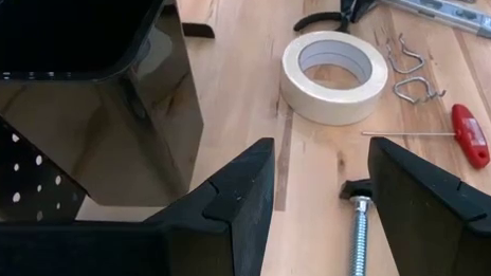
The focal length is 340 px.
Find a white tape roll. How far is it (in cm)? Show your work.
Position in the image: (331, 107)
Opposite edges: (282, 76), (386, 81)
Apparent span = √((386 - 282)² + (81 - 76)²) = 104 px
Real span ≈ 11.0 cm
Distance from the camera = focal length × real span / apparent span = 340 × 11.0 / 104 = 36.0 cm
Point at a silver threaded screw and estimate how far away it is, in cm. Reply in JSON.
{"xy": [360, 232], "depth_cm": 27.6}
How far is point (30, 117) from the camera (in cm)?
15.3
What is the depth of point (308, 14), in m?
0.501
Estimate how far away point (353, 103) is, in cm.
33.8
